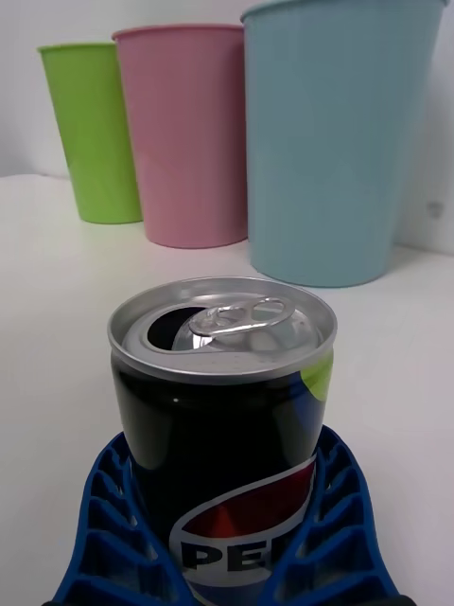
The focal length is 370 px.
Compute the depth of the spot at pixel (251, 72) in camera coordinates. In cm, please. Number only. 30.6
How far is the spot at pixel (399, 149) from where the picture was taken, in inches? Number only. 11.9
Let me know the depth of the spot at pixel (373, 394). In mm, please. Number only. 232
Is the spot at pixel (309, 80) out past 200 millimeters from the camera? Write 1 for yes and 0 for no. 1
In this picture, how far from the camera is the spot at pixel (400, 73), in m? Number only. 0.267
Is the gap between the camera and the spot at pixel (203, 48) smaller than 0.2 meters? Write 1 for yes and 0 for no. 0
